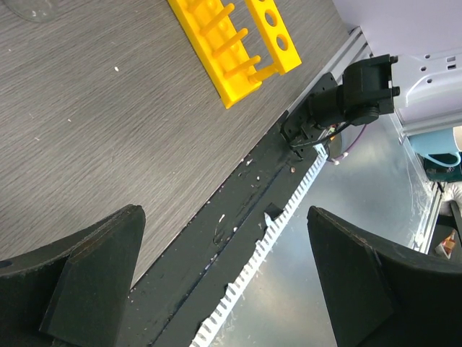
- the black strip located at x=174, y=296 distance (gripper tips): 0.231 m
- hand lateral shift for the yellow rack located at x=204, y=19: 0.031 m left
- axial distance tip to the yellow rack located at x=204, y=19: 0.326 m
